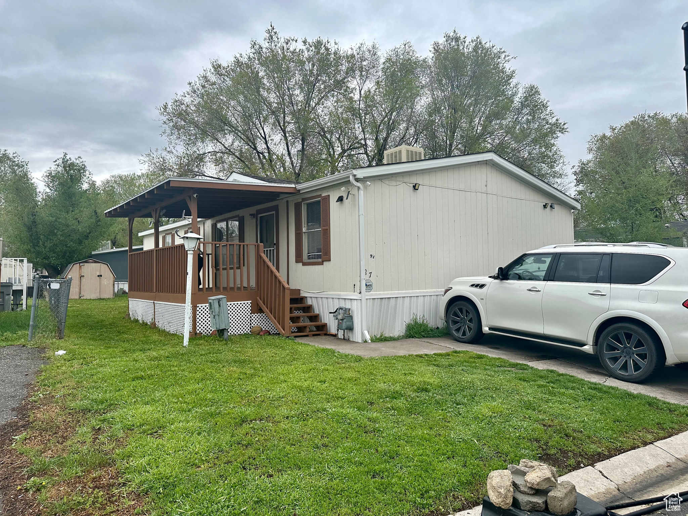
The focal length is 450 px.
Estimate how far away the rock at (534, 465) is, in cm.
210.2
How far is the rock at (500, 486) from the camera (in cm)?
192.4
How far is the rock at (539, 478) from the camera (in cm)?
190.3
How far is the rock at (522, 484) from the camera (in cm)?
197.9
